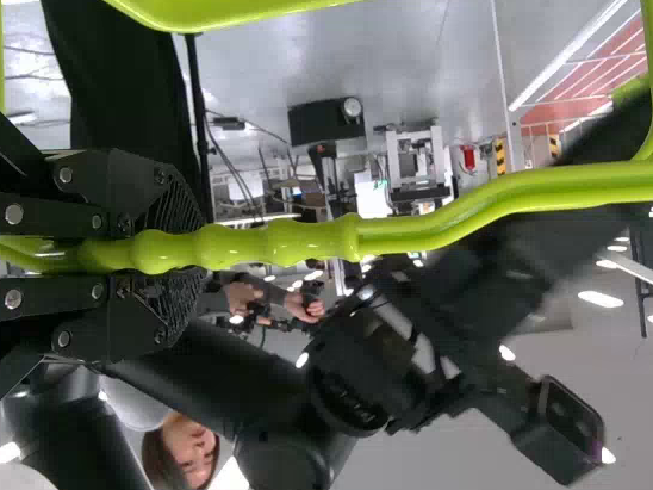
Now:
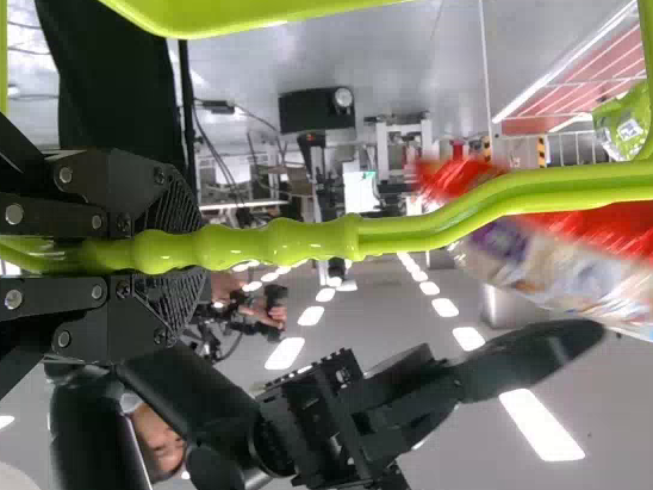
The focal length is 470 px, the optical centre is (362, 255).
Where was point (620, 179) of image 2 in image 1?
moved
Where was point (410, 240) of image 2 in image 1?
moved
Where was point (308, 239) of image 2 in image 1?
moved
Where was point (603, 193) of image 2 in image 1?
moved
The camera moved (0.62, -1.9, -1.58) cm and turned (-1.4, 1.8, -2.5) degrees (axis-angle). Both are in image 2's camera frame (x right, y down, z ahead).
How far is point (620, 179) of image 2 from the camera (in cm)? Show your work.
Match in image 1: it moved, so can't triangulate
Depth by eye ≈ 13.2 cm
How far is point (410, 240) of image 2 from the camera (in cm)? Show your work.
Match in image 1: it moved, so can't triangulate
Depth by eye ≈ 13.8 cm
